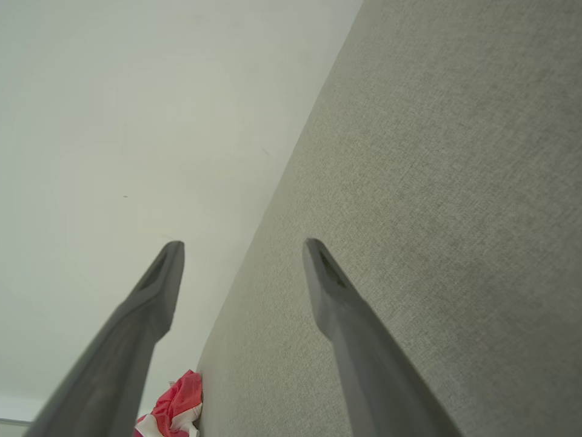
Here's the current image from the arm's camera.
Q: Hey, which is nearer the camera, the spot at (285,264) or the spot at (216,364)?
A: The spot at (285,264).
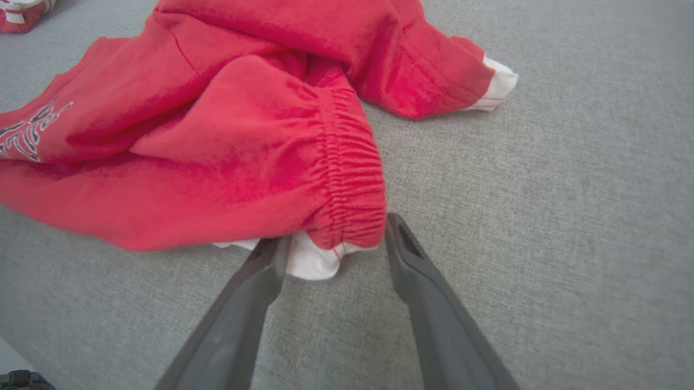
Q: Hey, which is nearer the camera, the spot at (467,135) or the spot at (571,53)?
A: The spot at (467,135).
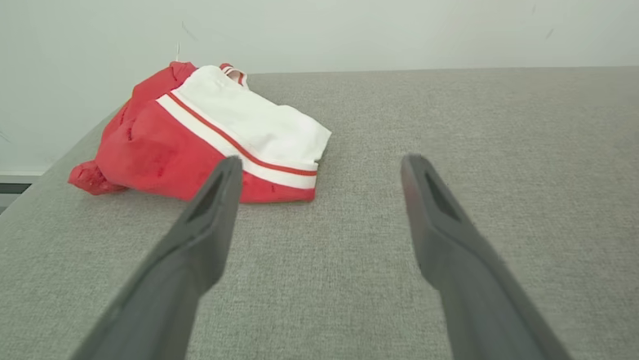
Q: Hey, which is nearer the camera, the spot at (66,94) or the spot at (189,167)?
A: The spot at (189,167).
